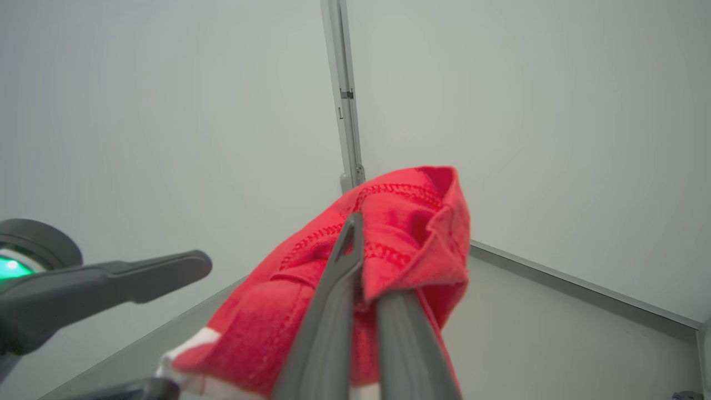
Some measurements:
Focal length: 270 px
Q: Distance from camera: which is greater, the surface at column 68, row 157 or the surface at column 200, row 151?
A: The surface at column 200, row 151.
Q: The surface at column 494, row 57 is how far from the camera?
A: ~0.60 meters.
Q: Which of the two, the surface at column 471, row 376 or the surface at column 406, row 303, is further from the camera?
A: The surface at column 471, row 376.
